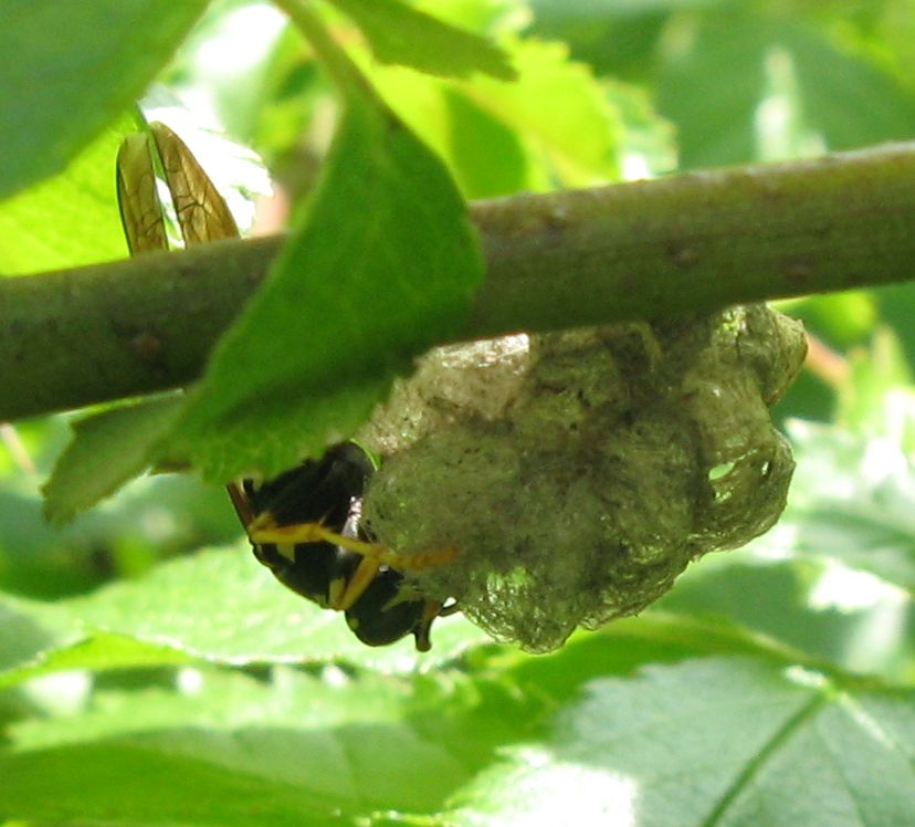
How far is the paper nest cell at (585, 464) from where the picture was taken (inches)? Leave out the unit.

2.9

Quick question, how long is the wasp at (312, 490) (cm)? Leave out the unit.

2.3

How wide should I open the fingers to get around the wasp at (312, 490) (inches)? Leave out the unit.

0.2

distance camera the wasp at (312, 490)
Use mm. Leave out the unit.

88

